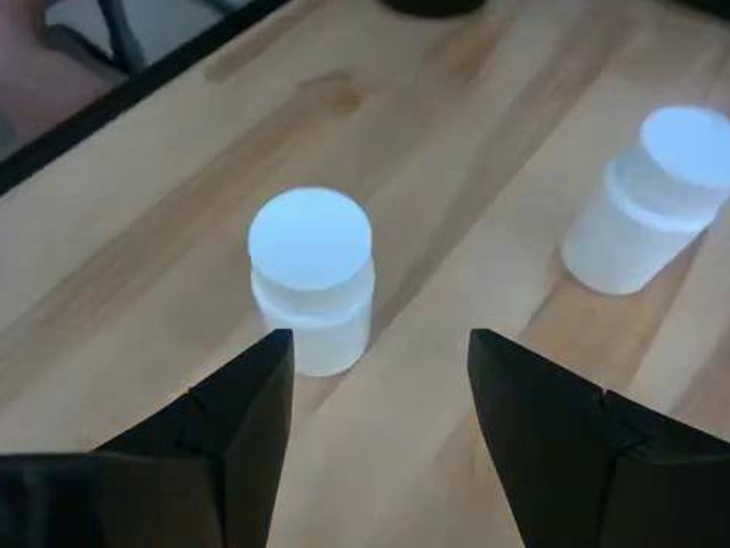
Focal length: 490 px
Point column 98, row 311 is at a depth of 8.0 in.
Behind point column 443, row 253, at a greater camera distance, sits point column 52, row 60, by 7.9 in.
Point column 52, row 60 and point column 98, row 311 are 13.6 in apart.
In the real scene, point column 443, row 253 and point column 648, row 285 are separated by 3.5 in, point to point.
